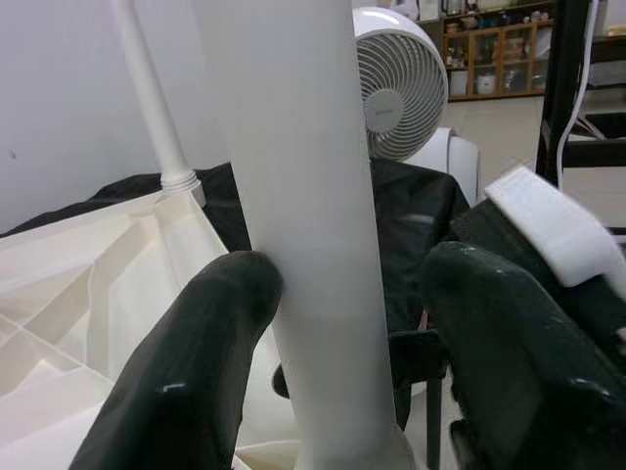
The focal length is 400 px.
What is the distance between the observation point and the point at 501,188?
124 mm

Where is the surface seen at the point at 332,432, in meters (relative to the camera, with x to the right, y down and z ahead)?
(0.005, 0.056, 0.112)

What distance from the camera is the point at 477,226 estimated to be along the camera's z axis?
127 millimetres

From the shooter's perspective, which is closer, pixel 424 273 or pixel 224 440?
pixel 224 440

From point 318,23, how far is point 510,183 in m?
0.08

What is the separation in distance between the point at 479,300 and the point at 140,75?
514 millimetres

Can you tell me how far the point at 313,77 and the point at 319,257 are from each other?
40 mm

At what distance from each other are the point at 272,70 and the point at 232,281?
1.70 inches

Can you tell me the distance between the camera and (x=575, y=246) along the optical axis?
103 mm

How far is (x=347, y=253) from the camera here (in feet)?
0.32

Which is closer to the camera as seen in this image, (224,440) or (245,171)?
(224,440)

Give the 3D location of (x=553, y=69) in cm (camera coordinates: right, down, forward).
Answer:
(41.2, -28.3, 68.0)

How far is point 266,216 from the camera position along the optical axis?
0.10 metres

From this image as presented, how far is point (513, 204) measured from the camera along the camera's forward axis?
118mm

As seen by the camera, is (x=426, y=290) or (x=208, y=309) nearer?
(x=208, y=309)

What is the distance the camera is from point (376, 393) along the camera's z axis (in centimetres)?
11.0

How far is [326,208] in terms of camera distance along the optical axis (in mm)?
92

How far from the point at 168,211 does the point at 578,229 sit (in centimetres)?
41.6

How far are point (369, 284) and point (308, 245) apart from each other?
20 millimetres

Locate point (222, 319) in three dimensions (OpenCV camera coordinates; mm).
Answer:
(-16, 15, 68)

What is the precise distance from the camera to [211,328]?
0.213 feet
